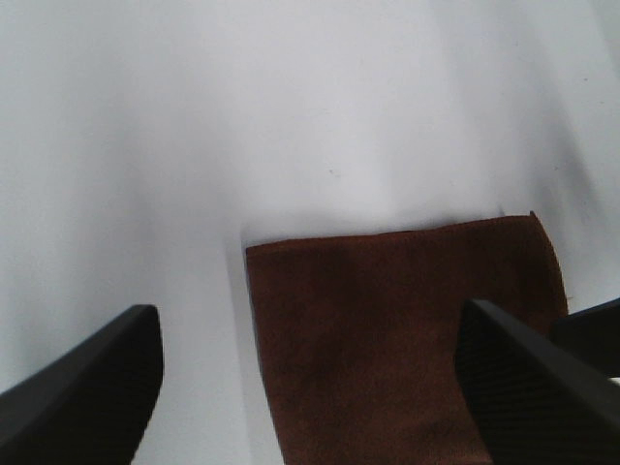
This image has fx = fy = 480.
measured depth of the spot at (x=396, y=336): 9.9 in
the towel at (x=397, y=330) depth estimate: 10.0 in
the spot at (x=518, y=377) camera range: 3.6 in
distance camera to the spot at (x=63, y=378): 3.3 in
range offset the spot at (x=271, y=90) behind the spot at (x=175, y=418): 2.0 in
